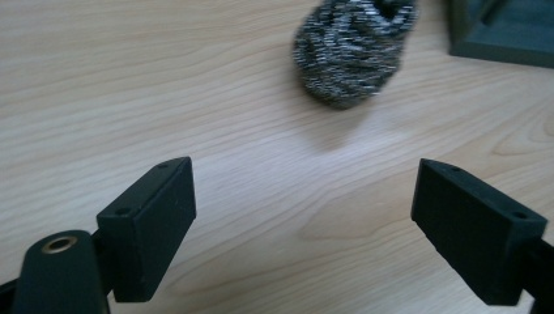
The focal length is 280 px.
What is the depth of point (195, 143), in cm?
15.0
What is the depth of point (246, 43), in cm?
18.9
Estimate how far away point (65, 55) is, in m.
0.17
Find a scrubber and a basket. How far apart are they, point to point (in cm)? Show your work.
Scrubber: pixel (353, 49), depth ≈ 13.4 cm
Basket: pixel (503, 32), depth ≈ 19.9 cm
Gap in the image plane ≈ 13.0 cm
Depth gap = 19.9 - 13.4 = 6.5 cm
Distance = √(gap in the image plane² + depth gap²) = √(13.0² + 6.5²) = 14.5 cm
